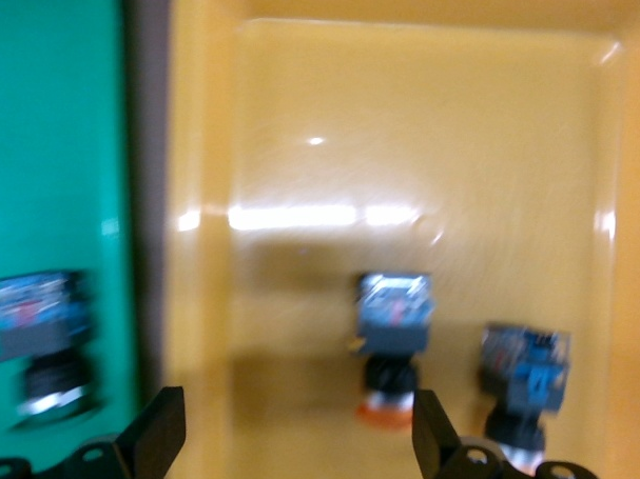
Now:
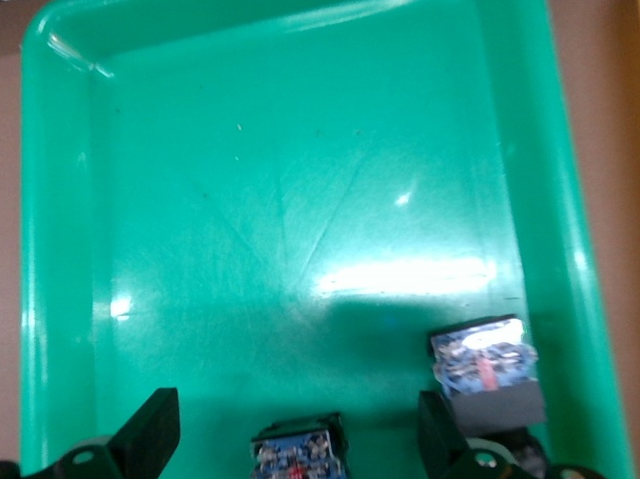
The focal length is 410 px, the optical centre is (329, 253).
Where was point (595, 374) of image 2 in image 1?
[114, 318]
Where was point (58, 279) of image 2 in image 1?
out of view
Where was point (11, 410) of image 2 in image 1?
out of view
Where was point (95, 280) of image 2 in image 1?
out of view
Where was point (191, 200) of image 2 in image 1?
out of view
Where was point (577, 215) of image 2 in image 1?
[111, 197]
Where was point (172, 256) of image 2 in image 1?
out of view
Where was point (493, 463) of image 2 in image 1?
on the gripper
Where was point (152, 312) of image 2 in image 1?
out of view
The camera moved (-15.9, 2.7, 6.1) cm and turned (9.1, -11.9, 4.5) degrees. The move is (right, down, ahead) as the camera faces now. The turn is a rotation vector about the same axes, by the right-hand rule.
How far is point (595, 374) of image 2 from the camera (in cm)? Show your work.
In image 1: (114, 318)
Lens distortion: small
Without the rotation = (114, 318) rotated by (-9.1, 11.9, -4.5) degrees = (215, 392)
Parallax in x = 215 - 595 = -380 px
Pixels from centre = 215 - 329 = -114 px
Depth = (focal length * move right - pixels from centre * move ahead) / parallax = (410 * (-15.9) - (-114) * 6.1) / (-380) = (-6519 - (-695.4)) / (-380) = -5823.6 / (-380) = 15.3 cm
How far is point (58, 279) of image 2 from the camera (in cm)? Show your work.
In image 1: out of view, so can't triangulate
Depth: about 19.8 cm
